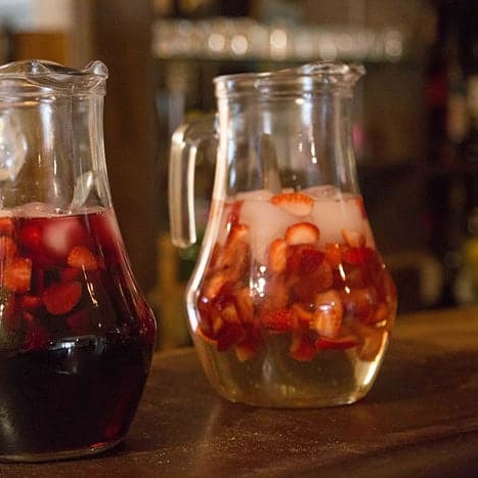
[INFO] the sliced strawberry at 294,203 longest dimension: 3.0 cm.
